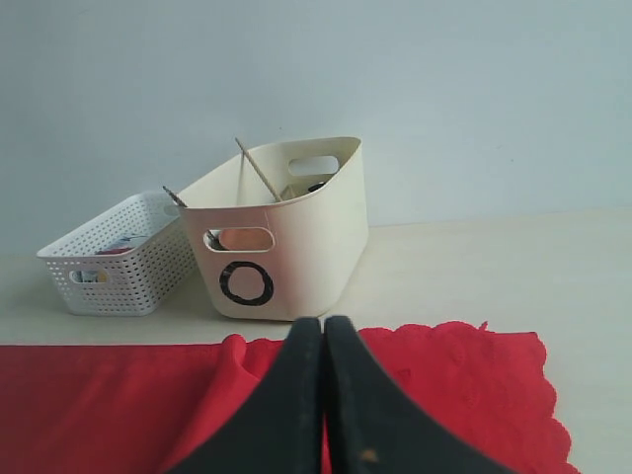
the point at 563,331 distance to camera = 432 millimetres
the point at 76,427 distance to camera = 411 millimetres
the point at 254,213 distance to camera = 458 millimetres
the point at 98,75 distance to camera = 707 millimetres
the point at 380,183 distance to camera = 680 millimetres
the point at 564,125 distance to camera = 596 millimetres
